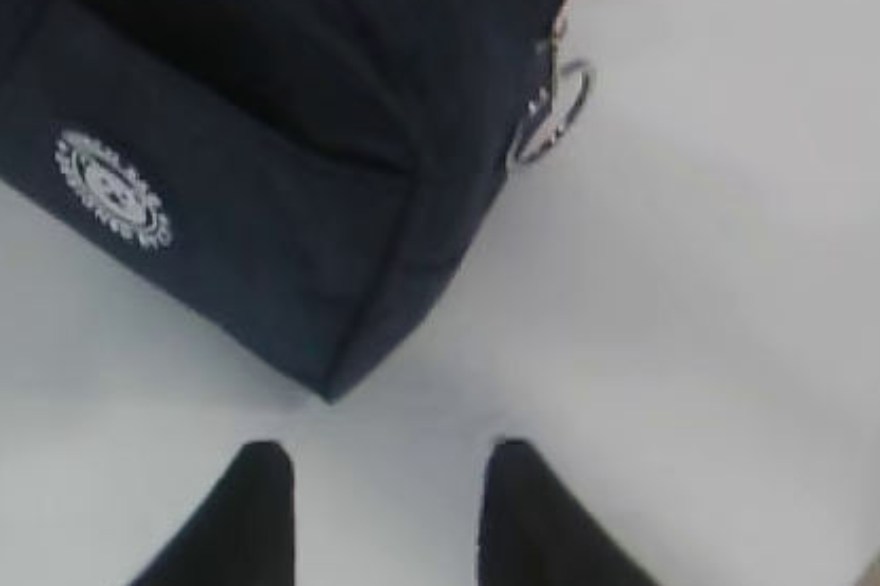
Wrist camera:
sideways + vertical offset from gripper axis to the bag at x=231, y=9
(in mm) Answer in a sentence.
Before approaching the bag at x=231, y=9, the arm must first move 25 millimeters to the left and 48 millimeters up.
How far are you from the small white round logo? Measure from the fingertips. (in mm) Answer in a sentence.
The separation between the fingertips and the small white round logo measures 150 millimeters.
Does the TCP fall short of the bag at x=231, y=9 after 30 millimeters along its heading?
Yes.
